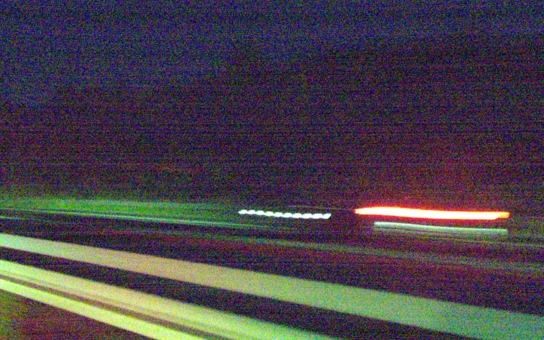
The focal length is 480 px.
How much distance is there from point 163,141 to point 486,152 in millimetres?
25234

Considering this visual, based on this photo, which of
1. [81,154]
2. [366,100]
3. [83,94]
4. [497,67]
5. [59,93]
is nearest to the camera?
[497,67]

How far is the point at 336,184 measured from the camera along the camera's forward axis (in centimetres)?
2944

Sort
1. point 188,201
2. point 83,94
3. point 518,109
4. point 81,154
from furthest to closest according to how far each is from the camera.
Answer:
1. point 83,94
2. point 81,154
3. point 188,201
4. point 518,109

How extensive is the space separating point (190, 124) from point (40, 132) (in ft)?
91.4

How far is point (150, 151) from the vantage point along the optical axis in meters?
41.7

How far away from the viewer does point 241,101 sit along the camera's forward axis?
120ft

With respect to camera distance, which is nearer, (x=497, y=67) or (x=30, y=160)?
(x=497, y=67)

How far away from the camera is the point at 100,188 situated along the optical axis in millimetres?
44843

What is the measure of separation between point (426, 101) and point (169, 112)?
20.9 m

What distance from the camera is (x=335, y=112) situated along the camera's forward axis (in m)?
32.4

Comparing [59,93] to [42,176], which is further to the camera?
[59,93]

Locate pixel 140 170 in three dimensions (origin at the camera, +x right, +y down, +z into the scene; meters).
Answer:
(-11.08, 0.04, 39.97)

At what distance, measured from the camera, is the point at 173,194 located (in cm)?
3838

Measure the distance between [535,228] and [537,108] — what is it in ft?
53.7

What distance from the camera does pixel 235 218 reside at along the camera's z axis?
92.0ft

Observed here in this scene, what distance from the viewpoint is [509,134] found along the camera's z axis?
81.3 ft

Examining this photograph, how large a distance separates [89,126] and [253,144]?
2110 centimetres

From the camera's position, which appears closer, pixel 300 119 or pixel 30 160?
pixel 300 119

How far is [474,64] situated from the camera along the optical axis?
88.6 feet

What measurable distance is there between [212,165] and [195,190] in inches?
118

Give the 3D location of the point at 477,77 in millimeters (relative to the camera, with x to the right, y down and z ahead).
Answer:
(10818, -4760, 26669)

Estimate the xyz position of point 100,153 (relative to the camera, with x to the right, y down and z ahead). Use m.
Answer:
(-16.82, -1.61, 46.36)
